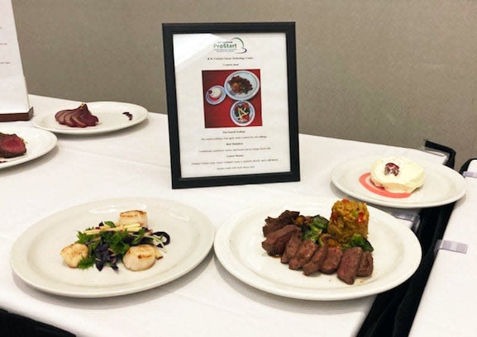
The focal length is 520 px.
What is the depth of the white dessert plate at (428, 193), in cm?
118.1
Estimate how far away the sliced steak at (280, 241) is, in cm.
91.0
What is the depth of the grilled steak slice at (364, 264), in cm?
84.5
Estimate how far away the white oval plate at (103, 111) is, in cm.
170.3
